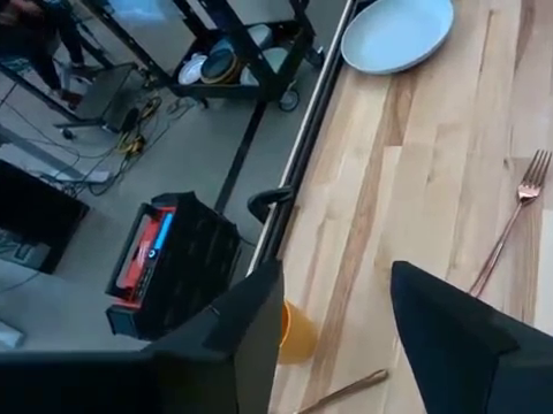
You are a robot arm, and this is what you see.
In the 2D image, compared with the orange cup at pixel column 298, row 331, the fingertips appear higher.
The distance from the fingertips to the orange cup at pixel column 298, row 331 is 33.5 centimetres.
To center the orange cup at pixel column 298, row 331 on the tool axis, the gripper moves 1.7 centimetres to the left and 21.9 centimetres down.
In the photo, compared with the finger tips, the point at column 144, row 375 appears lower.
